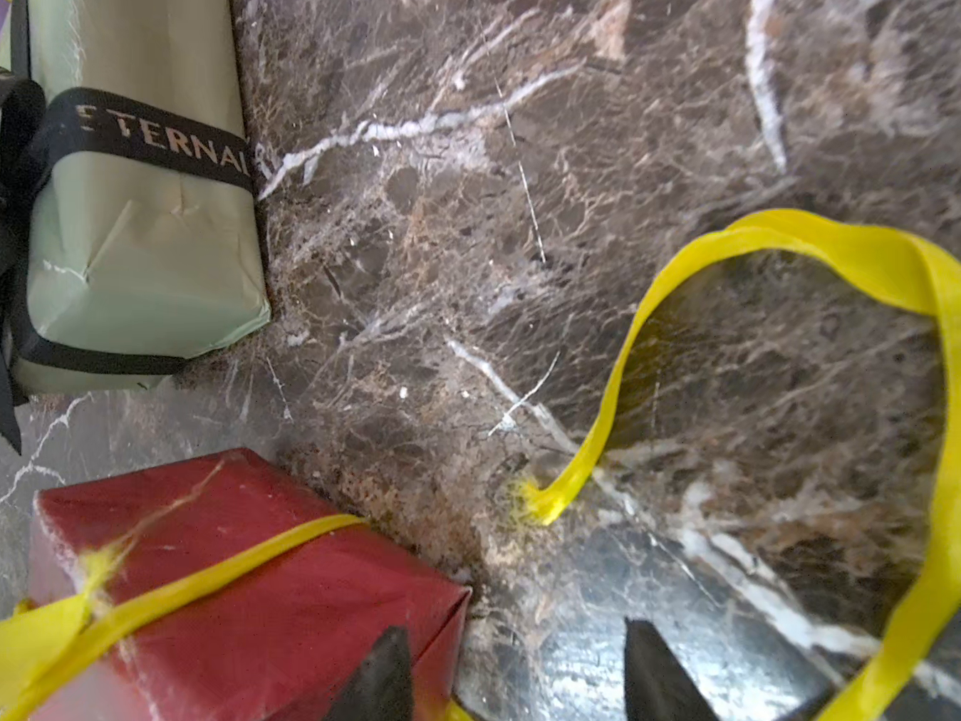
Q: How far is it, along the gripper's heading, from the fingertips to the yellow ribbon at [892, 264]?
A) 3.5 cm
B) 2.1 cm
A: A)
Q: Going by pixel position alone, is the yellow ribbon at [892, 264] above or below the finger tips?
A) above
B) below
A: A)
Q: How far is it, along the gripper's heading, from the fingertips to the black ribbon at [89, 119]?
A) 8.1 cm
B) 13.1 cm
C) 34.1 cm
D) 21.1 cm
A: B)
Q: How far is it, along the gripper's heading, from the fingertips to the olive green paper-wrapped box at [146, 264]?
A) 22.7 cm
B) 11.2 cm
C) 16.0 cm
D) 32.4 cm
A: B)
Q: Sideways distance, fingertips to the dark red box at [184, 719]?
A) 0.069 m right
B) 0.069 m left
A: B)
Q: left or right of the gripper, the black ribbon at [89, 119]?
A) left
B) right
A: A)
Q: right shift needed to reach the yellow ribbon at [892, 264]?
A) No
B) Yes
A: B)
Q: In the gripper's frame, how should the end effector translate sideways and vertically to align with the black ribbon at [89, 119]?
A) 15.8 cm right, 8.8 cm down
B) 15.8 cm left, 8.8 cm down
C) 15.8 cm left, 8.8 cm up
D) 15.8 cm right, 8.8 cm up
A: C)
